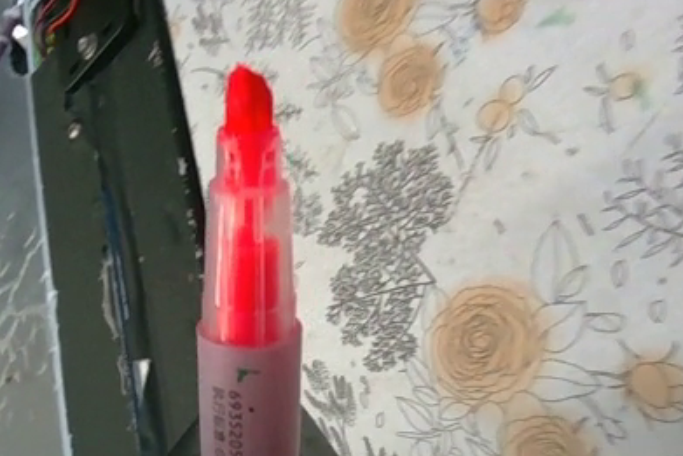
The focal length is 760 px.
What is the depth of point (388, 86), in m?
0.290
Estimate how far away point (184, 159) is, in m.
0.376
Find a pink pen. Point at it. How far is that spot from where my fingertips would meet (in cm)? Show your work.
Where the fingertips would meet: at (254, 414), depth ~ 14.9 cm
Pink pen: at (248, 320), depth ~ 7.6 cm
Forward = object depth - fingertip depth = 7.6 - 14.9 = -7.3 cm
Right of the fingertips ~ 0.0 cm
Down from the fingertips ~ -1.8 cm
Total distance = sqrt(forward**2 + right**2 + down**2) = sqrt((-7.3)**2 + 0.0**2 + (-1.8)**2) = 7.5 cm
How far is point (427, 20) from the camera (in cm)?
28.2
